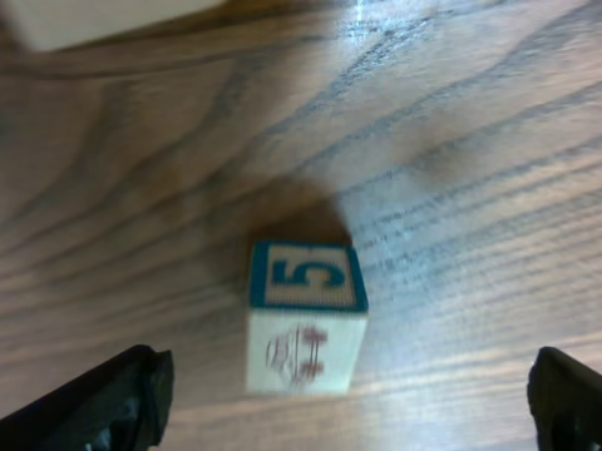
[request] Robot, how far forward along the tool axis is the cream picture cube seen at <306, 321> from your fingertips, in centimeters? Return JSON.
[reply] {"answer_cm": 0.6}
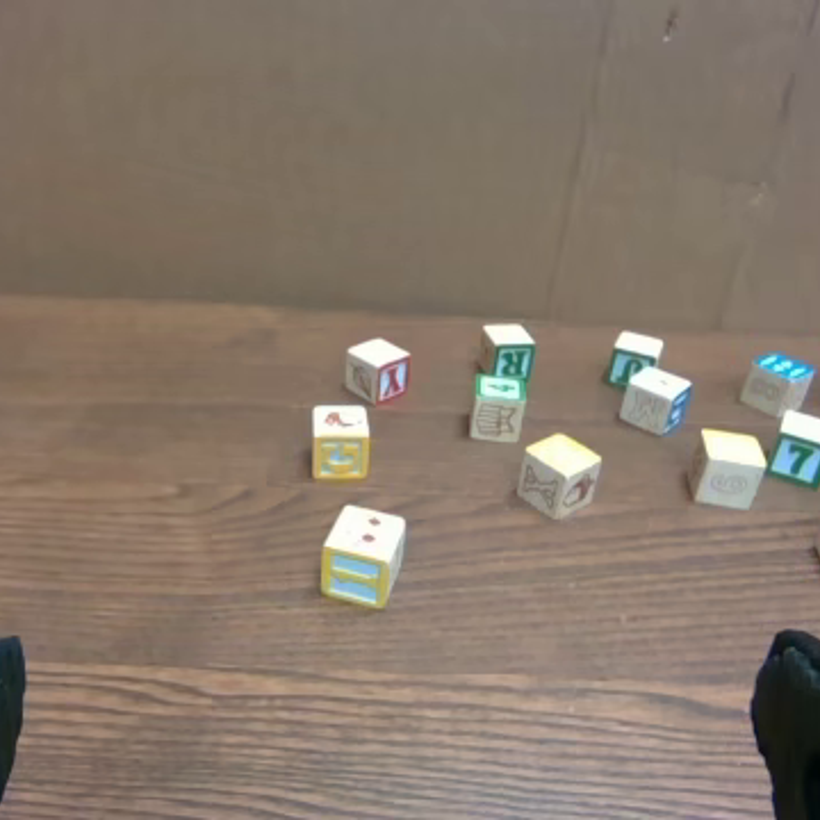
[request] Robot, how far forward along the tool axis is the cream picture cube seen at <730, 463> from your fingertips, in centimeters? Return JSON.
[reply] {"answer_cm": 27.3}
